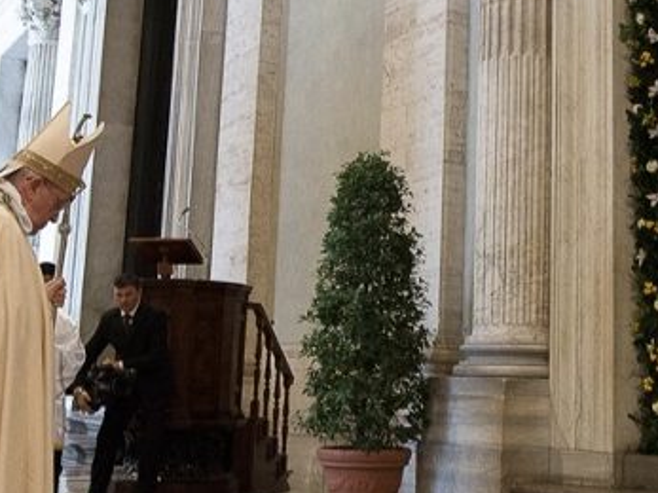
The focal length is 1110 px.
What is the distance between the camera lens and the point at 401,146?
6.81m

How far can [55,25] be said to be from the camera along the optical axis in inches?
594

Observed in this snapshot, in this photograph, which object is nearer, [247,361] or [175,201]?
[247,361]

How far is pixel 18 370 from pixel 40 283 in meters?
0.21

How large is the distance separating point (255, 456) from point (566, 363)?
7.99 feet

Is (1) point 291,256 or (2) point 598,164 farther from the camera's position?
(1) point 291,256

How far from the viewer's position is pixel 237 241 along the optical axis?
874 centimetres

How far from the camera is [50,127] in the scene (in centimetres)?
270

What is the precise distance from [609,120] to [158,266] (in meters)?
3.96

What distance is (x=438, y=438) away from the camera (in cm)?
591

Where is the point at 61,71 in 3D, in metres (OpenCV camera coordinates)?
(-3.22, -2.17, 14.18)

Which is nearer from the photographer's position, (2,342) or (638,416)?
(2,342)

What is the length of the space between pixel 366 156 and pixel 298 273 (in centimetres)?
237

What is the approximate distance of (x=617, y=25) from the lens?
566 centimetres

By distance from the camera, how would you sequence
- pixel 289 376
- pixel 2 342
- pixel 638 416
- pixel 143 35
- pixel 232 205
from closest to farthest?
pixel 2 342, pixel 638 416, pixel 289 376, pixel 232 205, pixel 143 35

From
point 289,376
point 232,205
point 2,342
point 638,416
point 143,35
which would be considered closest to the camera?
point 2,342

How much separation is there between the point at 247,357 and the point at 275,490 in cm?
114

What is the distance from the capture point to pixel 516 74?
596 cm

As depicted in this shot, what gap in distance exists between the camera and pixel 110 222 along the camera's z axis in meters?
12.4

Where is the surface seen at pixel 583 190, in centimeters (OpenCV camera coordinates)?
(133, -29, 568)

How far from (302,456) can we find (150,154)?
6.04 m

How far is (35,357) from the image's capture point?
2.54 metres

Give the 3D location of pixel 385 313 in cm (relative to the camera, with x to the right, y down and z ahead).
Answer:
(30, 34, 574)
